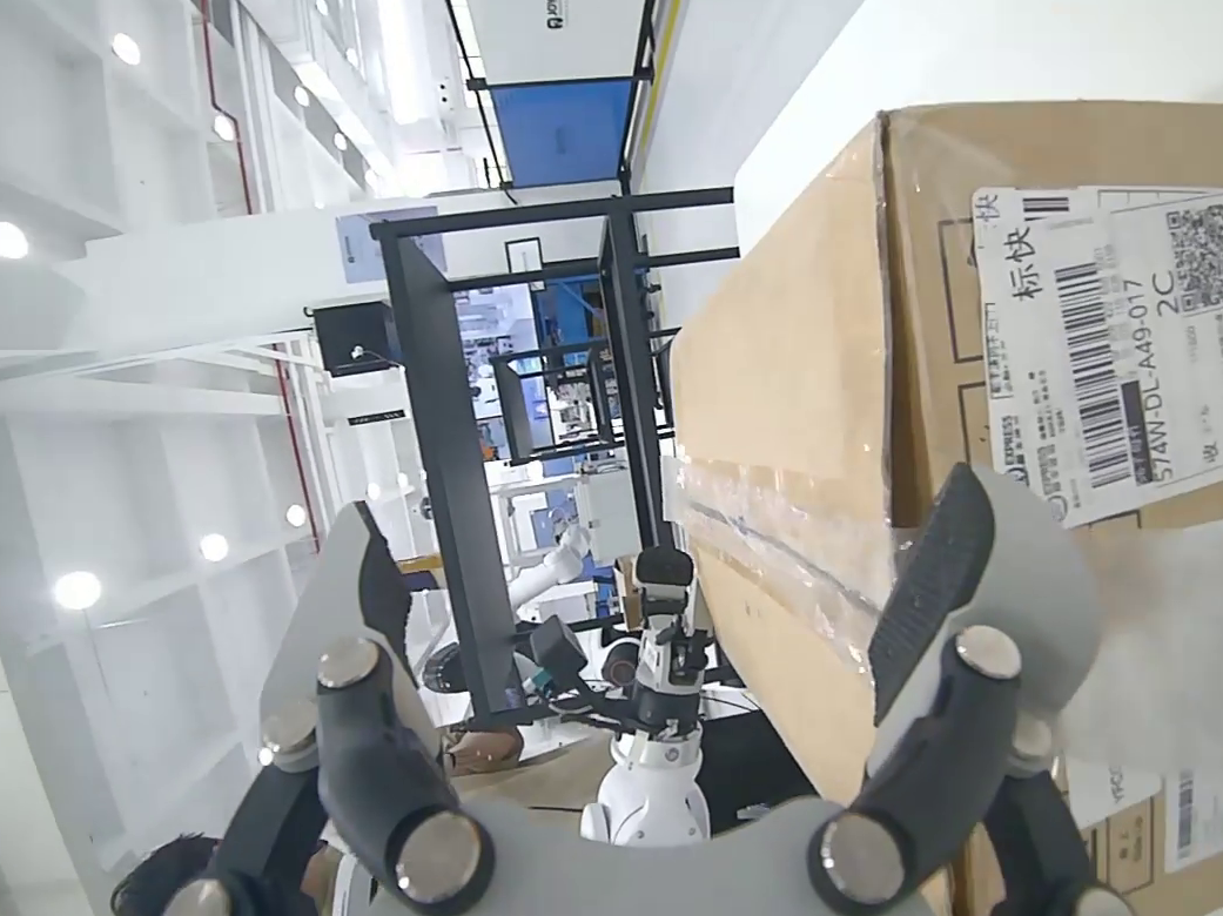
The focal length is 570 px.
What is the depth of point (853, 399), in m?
0.15
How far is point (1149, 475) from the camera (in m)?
0.15
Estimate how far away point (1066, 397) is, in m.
0.14
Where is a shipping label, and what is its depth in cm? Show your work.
Location: (1166, 344)
Edges: (1155, 188), (1180, 495)
Apparent size = √((1180 − 1155)² + (495 − 188)²) = 308 px
Physical size ≈ 8.2 cm
Distance from the camera = focal length × physical size ÷ apparent size = 570 × 8.2 ÷ 308 = 15.2 cm
